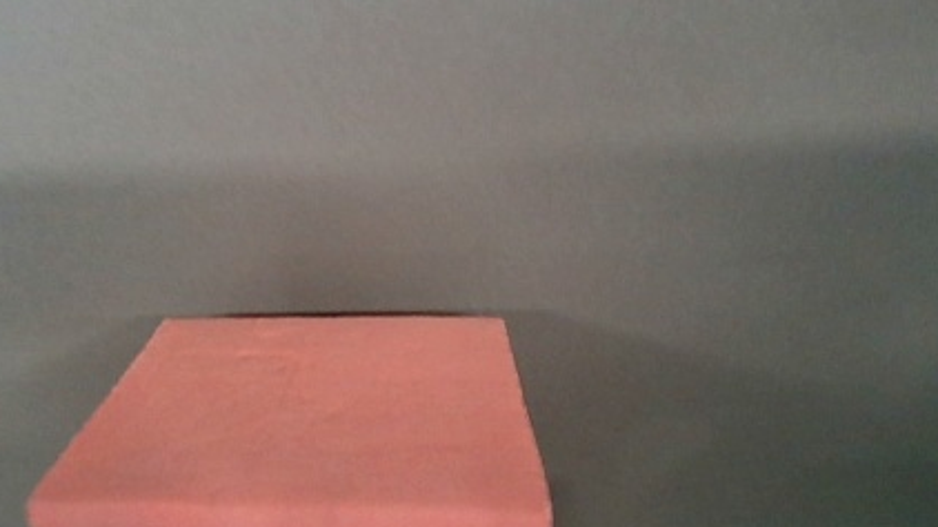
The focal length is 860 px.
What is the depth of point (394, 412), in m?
0.125
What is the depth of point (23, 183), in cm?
16.1
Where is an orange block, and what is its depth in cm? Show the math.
Pixel: (318, 472)
Edge pixels: (45, 476), (543, 476)
Size in the image = 543 - 45 = 498 px
Actual size ≈ 6.4 cm
Depth = focal length × actual size / size in the image = 860 × 6.4 / 498 = 11.1 cm
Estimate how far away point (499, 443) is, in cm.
11.7
